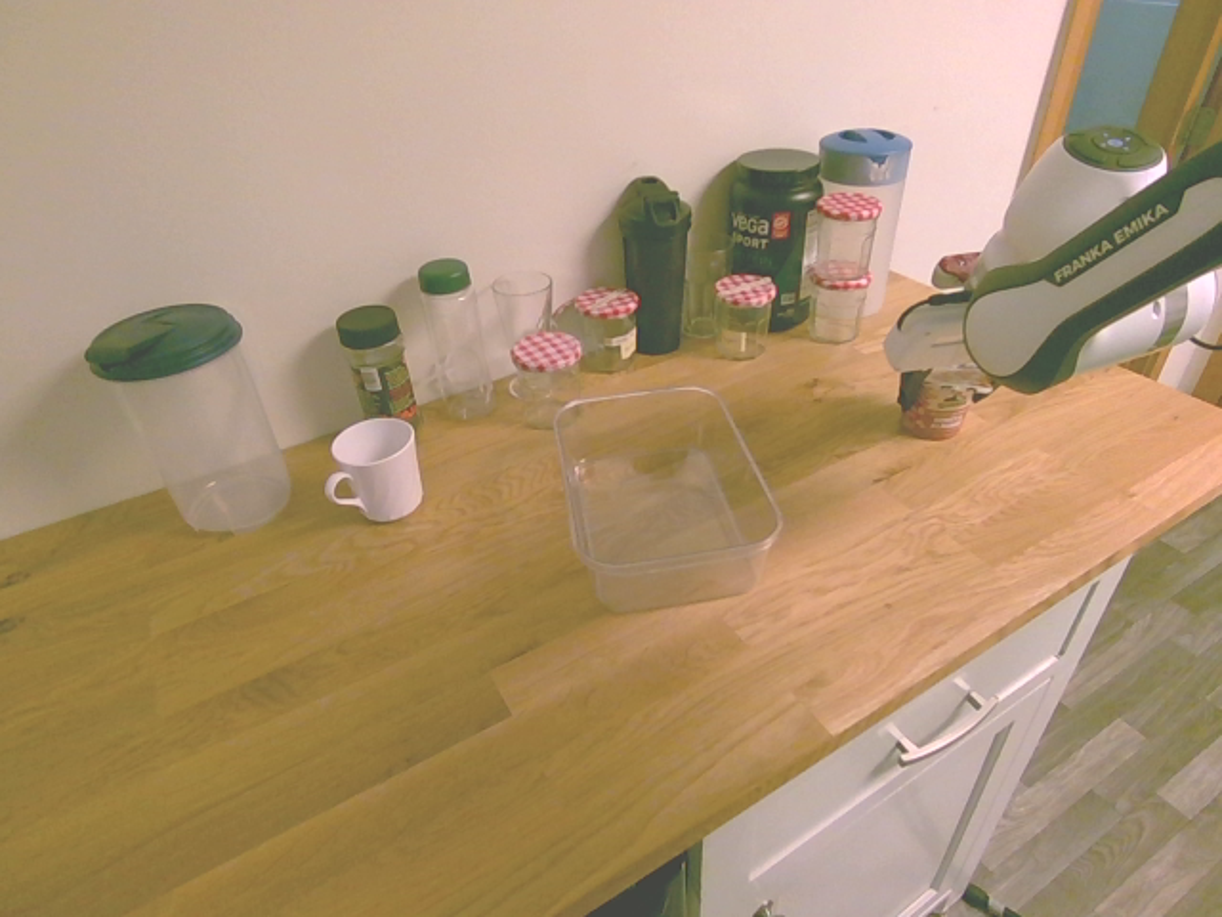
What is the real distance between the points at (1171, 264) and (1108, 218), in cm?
4.9
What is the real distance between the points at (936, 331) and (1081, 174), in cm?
18.1
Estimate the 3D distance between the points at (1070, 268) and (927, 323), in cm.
21.0
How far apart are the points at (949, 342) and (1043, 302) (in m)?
0.217
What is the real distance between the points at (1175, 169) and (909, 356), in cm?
32.1
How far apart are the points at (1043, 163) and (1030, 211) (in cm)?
3.6
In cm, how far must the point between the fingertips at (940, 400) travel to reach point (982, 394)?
4.4
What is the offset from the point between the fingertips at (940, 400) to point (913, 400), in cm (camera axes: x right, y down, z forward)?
-4.4, 0.3, -3.3
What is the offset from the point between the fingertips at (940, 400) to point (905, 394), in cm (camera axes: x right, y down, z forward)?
-5.1, -0.4, -2.9
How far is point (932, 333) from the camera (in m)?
0.711
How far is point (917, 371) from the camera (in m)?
0.783
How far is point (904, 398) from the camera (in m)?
0.846
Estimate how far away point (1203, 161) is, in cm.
41.1
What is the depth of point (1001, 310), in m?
0.549
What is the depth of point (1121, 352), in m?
0.555
